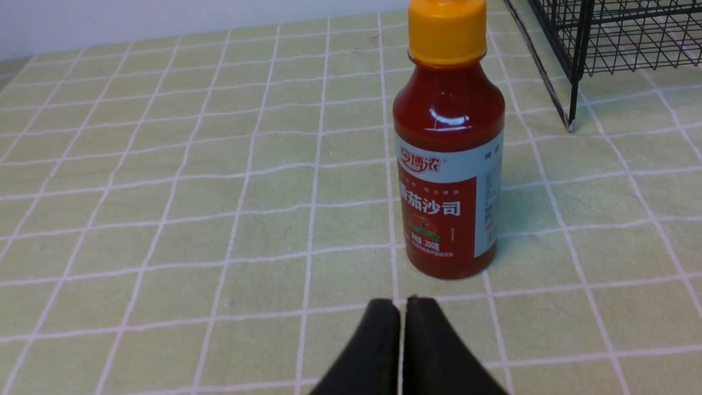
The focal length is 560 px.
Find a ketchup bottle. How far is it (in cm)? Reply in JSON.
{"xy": [449, 107], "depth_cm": 23.3}
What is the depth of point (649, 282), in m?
0.282
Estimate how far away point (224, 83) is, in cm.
47.4
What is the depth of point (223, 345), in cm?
27.9
